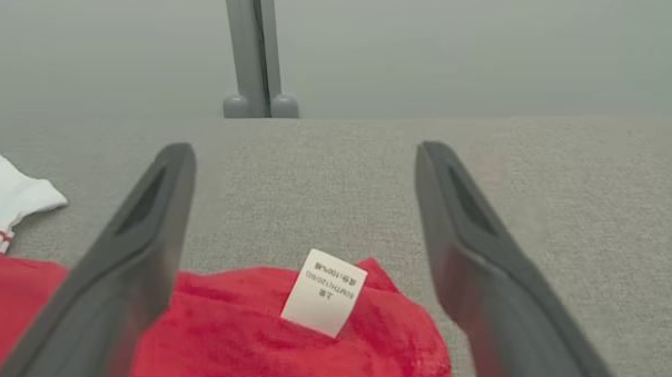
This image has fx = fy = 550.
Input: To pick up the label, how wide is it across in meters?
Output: 0.026 m.
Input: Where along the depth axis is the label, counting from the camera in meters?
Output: 0.223 m.
